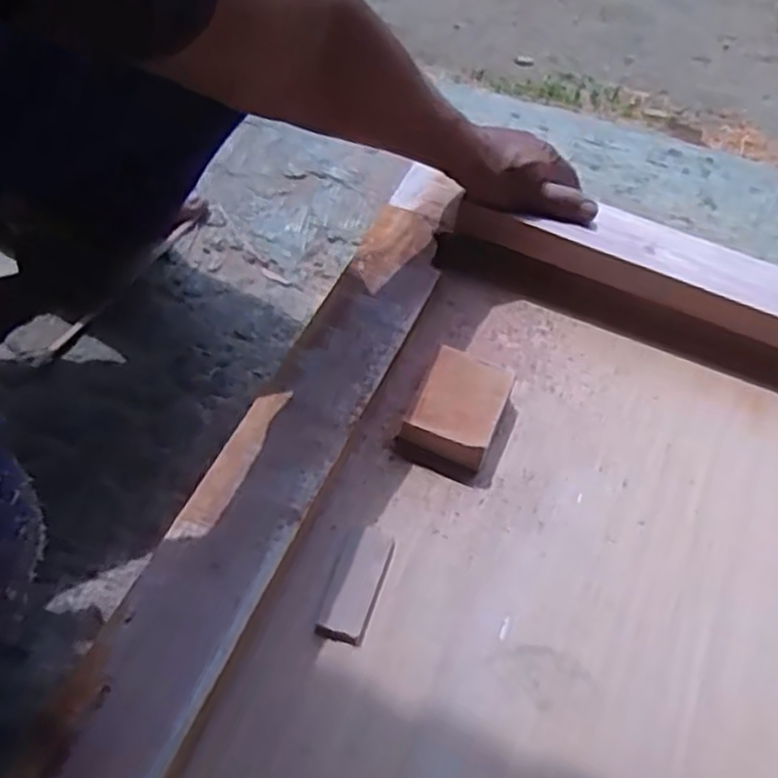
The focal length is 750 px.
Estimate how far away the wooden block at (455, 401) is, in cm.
57.7
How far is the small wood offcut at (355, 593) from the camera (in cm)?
50.2
